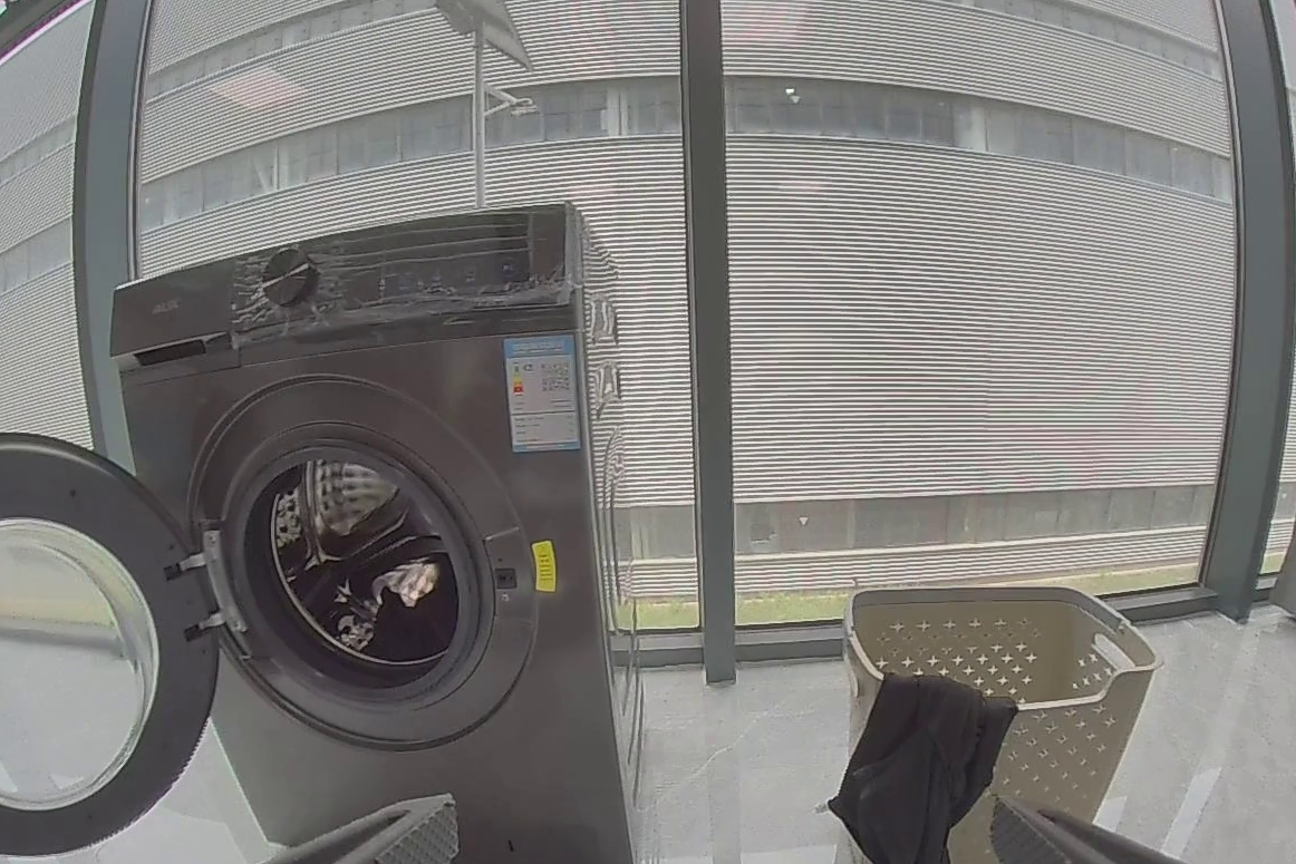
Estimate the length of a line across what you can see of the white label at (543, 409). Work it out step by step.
Physical size ~ 11.0 cm
Opposite edges: (539, 337), (546, 450)
Apparent size = sqrt((546 - 539)**2 + (450 - 337)**2) = 113 px
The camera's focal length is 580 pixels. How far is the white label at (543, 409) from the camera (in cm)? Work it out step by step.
Depth = focal length * physical size / apparent size = 580 * 11.0 / 113 = 56.5 cm
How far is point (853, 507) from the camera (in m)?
1.290
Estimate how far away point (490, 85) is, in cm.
99.1
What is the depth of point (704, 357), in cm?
104.6
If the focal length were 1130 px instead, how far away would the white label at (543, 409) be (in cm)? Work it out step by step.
Depth = focal length * physical size / apparent size = 1130 * 11.0 / 113 = 110.0 cm
